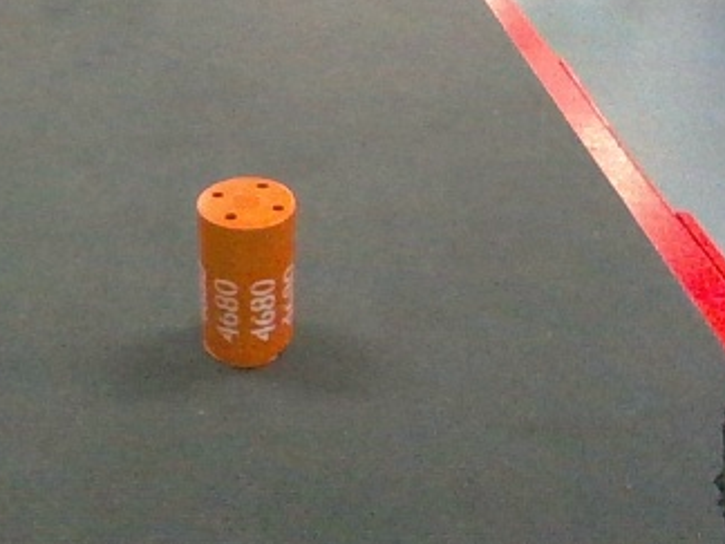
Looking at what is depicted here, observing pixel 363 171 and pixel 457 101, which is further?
pixel 457 101

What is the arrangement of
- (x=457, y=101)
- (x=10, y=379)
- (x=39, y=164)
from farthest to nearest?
1. (x=457, y=101)
2. (x=39, y=164)
3. (x=10, y=379)

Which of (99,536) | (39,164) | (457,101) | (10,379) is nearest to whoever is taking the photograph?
(99,536)

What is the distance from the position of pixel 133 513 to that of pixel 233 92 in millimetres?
429

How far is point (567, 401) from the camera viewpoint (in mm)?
424

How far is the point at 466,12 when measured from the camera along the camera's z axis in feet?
2.961

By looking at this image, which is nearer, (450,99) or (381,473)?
(381,473)

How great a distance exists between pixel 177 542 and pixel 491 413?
0.497 feet

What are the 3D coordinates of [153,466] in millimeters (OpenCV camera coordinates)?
(-87, 81, 369)

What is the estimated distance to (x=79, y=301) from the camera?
1.502ft

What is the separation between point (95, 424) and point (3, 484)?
4.7 cm

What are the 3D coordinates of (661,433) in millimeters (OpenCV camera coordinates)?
(129, 70, 412)

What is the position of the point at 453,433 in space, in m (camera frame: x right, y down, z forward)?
(0.038, 0.070, 0.400)

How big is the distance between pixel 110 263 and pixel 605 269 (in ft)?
0.909

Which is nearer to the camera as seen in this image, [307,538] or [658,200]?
[307,538]

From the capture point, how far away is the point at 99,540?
336 millimetres

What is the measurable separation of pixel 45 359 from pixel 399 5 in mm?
610

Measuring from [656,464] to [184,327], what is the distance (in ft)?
0.733

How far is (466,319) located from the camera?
0.471 m

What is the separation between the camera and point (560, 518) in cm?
36.7

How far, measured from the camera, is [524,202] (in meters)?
0.582

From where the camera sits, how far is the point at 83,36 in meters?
0.790

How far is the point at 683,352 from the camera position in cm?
46.3
